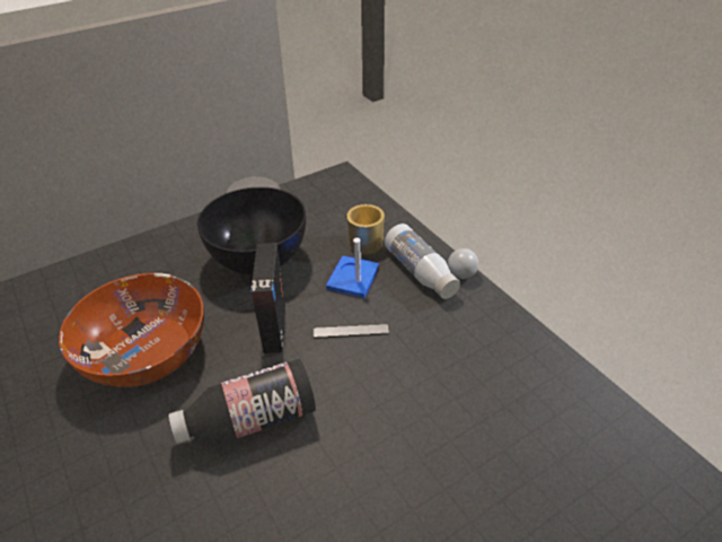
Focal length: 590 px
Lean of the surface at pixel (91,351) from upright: 42°
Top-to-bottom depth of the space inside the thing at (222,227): 2.8in
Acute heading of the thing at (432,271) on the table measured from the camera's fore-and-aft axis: 29°
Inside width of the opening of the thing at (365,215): 1.7in
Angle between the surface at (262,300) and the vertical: 0°
